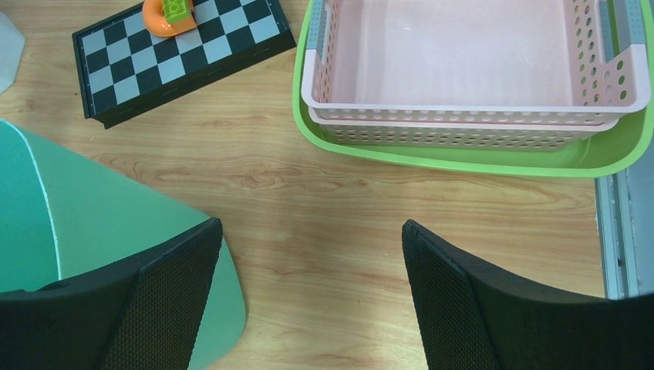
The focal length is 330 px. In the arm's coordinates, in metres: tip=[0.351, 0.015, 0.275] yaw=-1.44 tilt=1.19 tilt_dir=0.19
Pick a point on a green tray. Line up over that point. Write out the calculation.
Green tray: pixel (600, 156)
Spot straight below the gripper: (352, 266)
Error right in the image ≈ 0.258 m
Error up in the image ≈ 0.101 m
Image right, in the arm's axes = (cos(yaw), sin(yaw)) = (cos(-1.44), sin(-1.44)) = (0.130, -0.991)
Image up, in the arm's axes = (-sin(yaw), cos(yaw)) = (0.991, 0.130)
Move = error right × image right + error up × image up = 0.258 × (0.130, -0.991) + 0.101 × (0.991, 0.130) = (0.134, -0.243) m
Target = tip + move = (0.351, 0.015) + (0.134, -0.243) = (0.485, -0.228) m
Distance to move = √(0.134² + (-0.243)²) = 0.277 m
Lined up before moving (within 0.02 m)? 0.277 ≥ 0.02, so no
